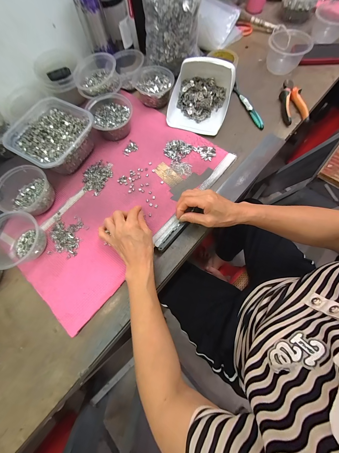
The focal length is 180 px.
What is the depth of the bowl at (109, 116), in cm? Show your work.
Edge pixels: (111, 92), (111, 141)
Real size across the line of sight ≈ 12.6 cm
Size in pixels = 141 − 92 = 49 px
Distance = focal length × real size / size in pixels = 180 × 12.6 / 49 = 46.3 cm
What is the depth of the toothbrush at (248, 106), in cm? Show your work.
Edge pixels: (234, 84), (263, 129)
Real size across the line of sight ≈ 14.7 cm
Size in pixels = √((263 − 234)² + (129 − 84)²) = 54 px
Distance = focal length × real size / size in pixels = 180 × 14.7 / 54 = 49.0 cm
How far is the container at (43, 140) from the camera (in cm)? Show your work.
Edge pixels: (22, 116), (90, 153)
Real size across the line of sight ≈ 19.3 cm
Size in pixels = √((90 − 22)² + (153 − 116)²) = 77 px
Distance = focal length × real size / size in pixels = 180 × 19.3 / 77 = 45.1 cm
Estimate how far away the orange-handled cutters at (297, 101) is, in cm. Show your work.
Edge pixels: (291, 80), (301, 121)
Real size across the line of sight ≈ 11.3 cm
Size in pixels = √((301 − 291)² + (121 − 80)²) = 42 px
Distance = focal length × real size / size in pixels = 180 × 11.3 / 42 = 48.4 cm
